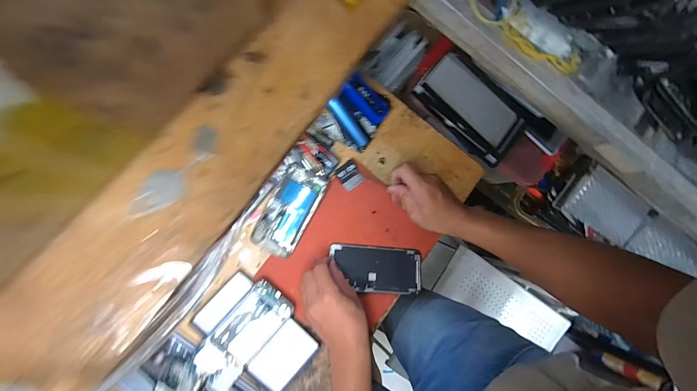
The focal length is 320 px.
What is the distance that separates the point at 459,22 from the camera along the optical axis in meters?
0.335

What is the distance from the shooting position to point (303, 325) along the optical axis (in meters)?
0.491

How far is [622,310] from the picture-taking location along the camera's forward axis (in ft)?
1.050

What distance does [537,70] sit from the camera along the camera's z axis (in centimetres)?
34.0

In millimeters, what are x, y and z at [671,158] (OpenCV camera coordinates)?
(355, -41, 350)

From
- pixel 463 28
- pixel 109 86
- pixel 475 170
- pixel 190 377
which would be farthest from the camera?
pixel 475 170

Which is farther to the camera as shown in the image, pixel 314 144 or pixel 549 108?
pixel 314 144

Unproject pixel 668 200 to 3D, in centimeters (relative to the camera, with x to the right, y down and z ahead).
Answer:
(36.7, 0.6, 36.4)

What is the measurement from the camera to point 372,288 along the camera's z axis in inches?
19.76

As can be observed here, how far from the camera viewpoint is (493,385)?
46.7 centimetres

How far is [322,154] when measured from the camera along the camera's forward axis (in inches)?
20.45

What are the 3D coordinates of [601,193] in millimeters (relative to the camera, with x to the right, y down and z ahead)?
(523, -5, 656)

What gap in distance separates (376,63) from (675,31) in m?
0.437

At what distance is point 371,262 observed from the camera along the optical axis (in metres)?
0.519

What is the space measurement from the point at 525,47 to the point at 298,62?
303 millimetres

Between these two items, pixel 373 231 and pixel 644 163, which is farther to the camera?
pixel 373 231

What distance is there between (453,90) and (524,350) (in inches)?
16.84

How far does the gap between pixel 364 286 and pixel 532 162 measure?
419 millimetres

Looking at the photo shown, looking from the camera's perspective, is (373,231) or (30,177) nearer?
(30,177)

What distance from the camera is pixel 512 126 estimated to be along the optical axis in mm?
546

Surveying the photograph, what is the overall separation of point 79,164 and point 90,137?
11 millimetres

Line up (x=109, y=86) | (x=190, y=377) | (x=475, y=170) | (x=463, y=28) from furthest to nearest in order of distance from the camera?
(x=475, y=170)
(x=190, y=377)
(x=463, y=28)
(x=109, y=86)
